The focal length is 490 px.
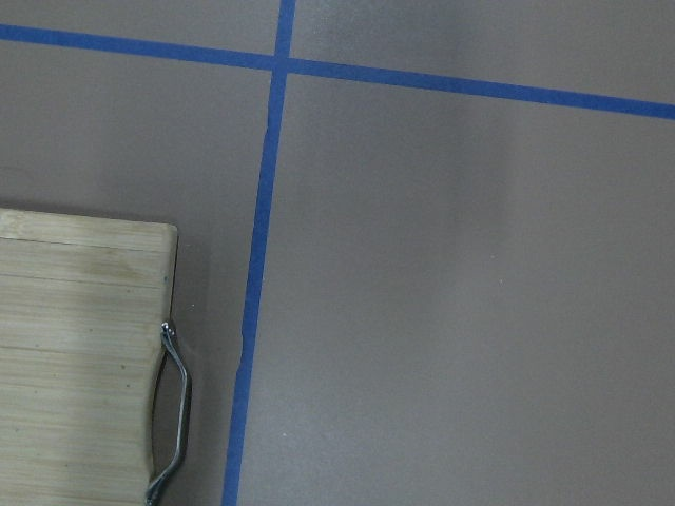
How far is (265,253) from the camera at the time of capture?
331 mm

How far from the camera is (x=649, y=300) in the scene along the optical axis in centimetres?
33.9

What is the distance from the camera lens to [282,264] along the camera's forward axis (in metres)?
0.33

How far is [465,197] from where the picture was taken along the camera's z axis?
1.104 feet

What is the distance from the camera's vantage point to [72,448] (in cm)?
30.9

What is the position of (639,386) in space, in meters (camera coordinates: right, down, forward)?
(0.209, 0.094, 0.338)

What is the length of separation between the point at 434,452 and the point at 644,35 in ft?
1.07

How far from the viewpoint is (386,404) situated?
0.33 m

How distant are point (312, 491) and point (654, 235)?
0.968ft

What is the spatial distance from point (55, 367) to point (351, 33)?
294 mm

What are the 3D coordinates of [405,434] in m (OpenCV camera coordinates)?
(0.045, 0.125, 0.332)

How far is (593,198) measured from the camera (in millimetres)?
339

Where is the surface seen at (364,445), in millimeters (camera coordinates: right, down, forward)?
(17, 132, 331)

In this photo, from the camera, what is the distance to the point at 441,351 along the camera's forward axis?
334 mm

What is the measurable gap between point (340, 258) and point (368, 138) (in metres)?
0.09

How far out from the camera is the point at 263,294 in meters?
0.33

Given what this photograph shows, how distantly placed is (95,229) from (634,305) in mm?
366

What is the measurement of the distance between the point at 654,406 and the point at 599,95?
22.1 centimetres
